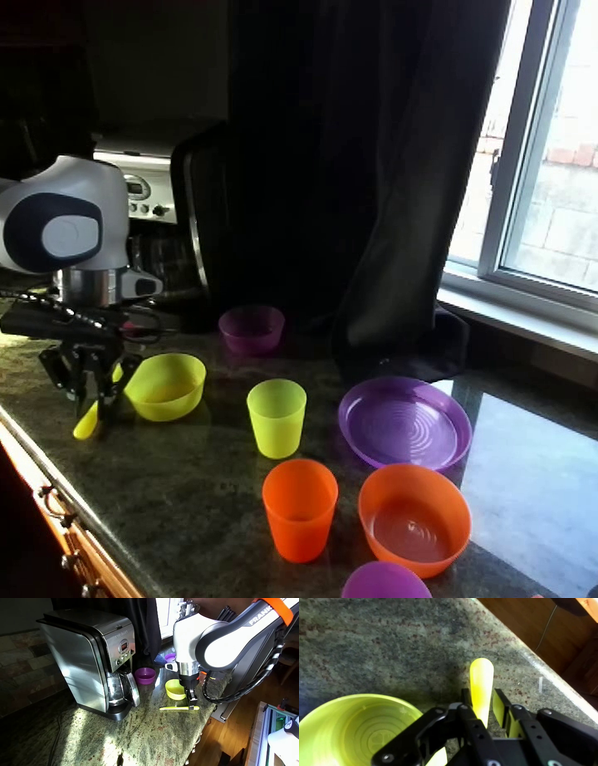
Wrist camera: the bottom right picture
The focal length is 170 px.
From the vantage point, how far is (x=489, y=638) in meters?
0.179

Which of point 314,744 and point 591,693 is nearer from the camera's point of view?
point 314,744

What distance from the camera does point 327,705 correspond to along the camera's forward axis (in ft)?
0.394

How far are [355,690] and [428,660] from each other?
0.077 metres

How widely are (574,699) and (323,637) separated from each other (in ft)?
0.906

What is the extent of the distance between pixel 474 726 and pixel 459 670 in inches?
3.55

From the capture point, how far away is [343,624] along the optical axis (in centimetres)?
15.9

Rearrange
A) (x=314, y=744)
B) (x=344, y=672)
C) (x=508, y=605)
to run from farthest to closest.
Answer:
(x=508, y=605), (x=344, y=672), (x=314, y=744)

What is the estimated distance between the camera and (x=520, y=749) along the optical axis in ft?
0.290

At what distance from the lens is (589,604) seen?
1.071ft

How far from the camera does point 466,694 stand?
0.152 m

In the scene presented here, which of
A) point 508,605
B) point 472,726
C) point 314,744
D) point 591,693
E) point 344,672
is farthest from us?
point 508,605

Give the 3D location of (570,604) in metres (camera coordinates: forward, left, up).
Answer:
(0.363, -0.255, 0.165)

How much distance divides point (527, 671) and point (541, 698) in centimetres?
3.7

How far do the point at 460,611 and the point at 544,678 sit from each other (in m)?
0.119

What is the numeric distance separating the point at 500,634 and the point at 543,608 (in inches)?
44.73

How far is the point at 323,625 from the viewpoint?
157 mm

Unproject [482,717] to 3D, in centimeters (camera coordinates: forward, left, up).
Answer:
(16.3, -3.1, -3.3)

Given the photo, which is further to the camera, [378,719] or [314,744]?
[378,719]

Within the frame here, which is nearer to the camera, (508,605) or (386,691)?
(386,691)

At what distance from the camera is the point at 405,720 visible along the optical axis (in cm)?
17.4

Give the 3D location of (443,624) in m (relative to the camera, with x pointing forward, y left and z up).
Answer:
(0.171, 0.006, 0.059)

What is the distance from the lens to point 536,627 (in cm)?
110.5
